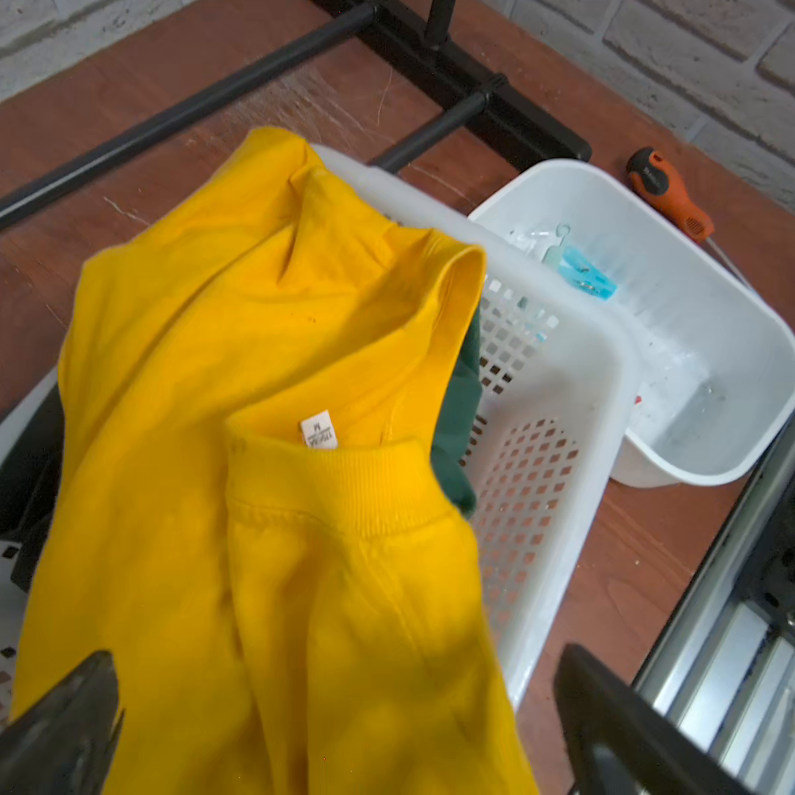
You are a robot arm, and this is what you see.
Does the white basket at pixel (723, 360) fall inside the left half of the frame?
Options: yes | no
no
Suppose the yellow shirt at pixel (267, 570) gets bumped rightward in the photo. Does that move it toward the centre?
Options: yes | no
yes
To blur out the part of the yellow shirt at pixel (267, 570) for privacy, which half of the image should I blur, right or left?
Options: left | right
left
